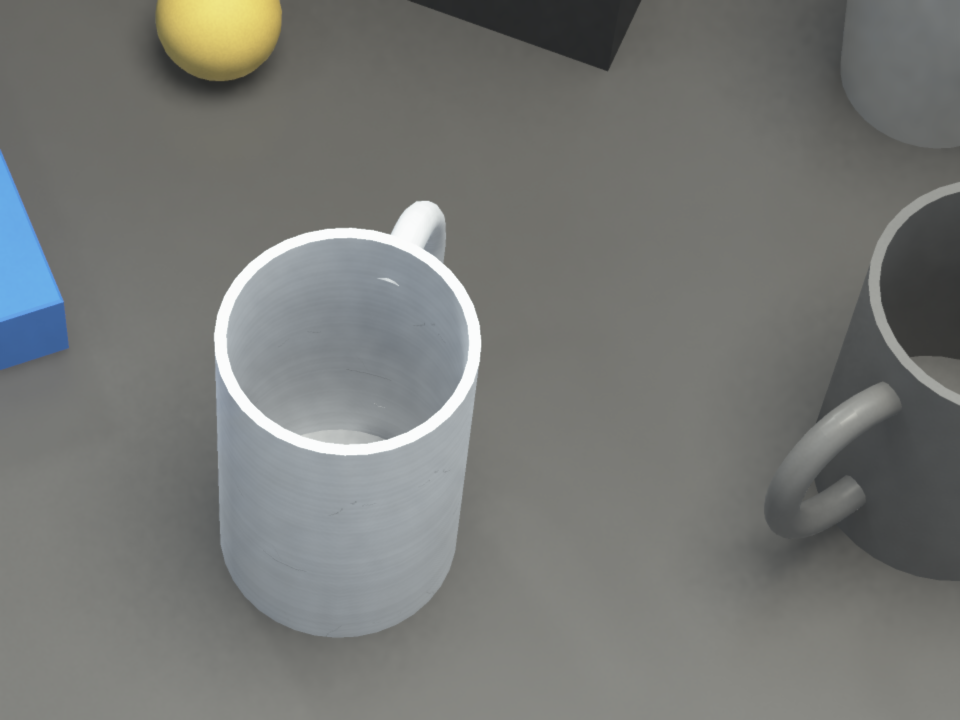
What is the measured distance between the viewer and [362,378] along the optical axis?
0.800 metres

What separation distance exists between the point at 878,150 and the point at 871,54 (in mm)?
38

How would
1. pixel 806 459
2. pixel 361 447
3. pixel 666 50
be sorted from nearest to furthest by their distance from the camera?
pixel 361 447 < pixel 806 459 < pixel 666 50

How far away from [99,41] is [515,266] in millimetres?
156

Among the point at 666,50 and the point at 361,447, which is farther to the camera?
the point at 666,50

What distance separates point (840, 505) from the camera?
31.43 inches

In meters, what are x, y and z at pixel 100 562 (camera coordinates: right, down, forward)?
(-0.109, 0.058, 0.803)

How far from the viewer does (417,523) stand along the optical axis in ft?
2.463

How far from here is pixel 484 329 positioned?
0.852m

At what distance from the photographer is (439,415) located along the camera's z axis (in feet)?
2.337

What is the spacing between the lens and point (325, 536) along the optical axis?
74.3cm

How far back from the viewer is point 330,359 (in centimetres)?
79.1

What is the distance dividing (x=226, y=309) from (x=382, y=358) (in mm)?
75

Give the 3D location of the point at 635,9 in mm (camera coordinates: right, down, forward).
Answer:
(51, -115, 917)

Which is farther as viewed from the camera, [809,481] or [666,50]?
[666,50]

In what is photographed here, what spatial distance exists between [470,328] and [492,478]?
10.8cm

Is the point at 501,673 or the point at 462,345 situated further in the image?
the point at 501,673

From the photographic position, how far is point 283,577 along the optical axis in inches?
30.35

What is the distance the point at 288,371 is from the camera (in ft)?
2.589

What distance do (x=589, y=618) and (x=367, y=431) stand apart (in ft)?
0.284

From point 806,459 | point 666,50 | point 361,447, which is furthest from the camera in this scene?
point 666,50

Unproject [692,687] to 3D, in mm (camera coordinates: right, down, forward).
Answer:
(60, 93, 795)
